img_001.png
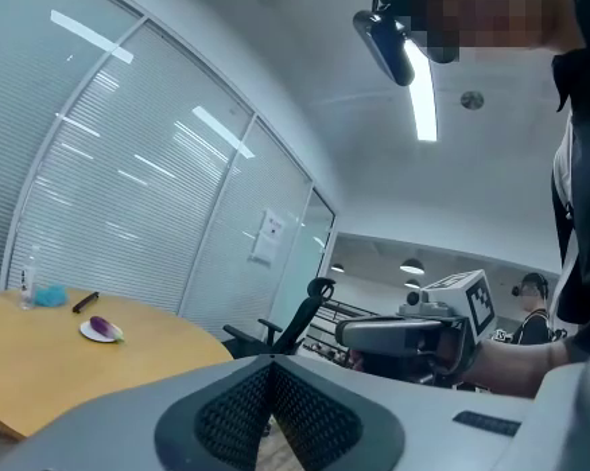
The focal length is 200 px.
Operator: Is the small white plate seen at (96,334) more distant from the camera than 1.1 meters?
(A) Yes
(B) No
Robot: B
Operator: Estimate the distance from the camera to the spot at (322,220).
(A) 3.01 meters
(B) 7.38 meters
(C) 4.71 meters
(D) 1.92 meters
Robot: A
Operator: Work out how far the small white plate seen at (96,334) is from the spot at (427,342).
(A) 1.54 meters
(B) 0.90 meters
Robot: B
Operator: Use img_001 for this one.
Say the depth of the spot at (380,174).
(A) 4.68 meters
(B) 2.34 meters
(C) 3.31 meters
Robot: C
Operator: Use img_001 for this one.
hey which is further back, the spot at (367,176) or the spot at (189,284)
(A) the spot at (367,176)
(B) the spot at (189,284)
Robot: A
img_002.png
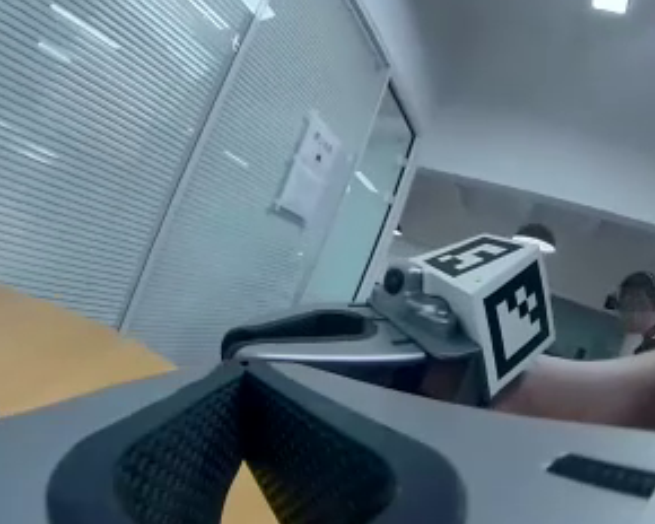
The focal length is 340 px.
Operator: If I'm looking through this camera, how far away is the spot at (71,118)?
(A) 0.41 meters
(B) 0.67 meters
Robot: B
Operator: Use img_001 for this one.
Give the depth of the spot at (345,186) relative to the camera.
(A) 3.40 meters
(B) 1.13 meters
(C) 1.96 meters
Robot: A
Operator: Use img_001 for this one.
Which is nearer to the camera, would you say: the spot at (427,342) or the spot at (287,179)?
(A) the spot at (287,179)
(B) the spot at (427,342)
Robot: B
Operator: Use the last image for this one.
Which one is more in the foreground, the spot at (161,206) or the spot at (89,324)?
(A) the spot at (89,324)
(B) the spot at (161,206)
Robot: A
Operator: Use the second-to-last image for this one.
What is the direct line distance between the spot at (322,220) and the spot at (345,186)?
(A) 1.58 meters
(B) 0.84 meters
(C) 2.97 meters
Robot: B
